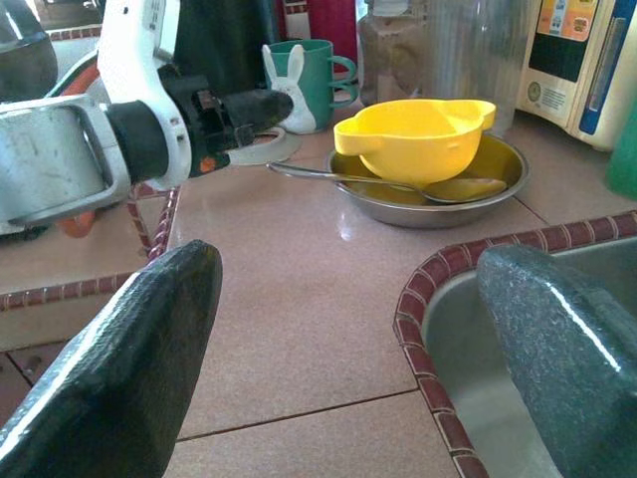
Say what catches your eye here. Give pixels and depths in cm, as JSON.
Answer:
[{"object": "spoon", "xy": [397, 185], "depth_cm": 32.3}]

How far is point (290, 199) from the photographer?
1.179 ft

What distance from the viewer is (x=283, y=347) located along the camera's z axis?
8.77 inches

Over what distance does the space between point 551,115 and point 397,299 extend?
0.276 meters

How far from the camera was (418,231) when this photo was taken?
30.0 centimetres

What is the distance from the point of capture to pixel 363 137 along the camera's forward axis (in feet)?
1.016

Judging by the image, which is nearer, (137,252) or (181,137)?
(181,137)

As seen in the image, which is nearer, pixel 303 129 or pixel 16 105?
pixel 16 105

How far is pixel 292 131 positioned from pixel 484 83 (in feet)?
0.704

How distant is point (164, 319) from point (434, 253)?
23.6cm

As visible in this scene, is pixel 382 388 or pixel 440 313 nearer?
pixel 382 388

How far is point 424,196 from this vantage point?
321mm

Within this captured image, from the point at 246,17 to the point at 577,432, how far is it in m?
0.507

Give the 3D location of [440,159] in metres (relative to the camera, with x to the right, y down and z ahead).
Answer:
(0.092, -0.057, 0.306)

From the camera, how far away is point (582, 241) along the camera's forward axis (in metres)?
0.286

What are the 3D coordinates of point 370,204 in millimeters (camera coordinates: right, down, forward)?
(37, -21, 293)

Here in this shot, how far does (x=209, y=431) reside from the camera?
18.6 cm

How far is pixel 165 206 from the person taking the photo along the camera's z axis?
37.5 cm
